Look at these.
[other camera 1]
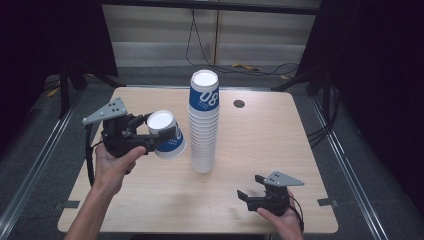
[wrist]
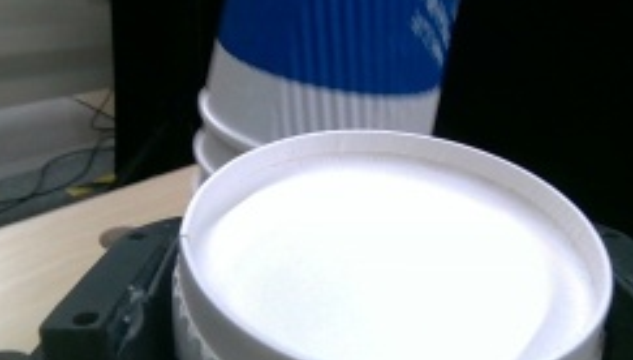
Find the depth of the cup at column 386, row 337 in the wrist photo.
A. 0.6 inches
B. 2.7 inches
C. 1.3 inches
B
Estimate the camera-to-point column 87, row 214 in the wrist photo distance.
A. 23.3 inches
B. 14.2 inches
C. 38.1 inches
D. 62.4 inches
A
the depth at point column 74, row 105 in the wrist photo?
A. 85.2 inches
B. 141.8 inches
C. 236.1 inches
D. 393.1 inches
A
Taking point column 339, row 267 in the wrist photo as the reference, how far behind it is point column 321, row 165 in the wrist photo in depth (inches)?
0.8 inches
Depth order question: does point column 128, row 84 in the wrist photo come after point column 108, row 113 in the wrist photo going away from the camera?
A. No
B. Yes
A
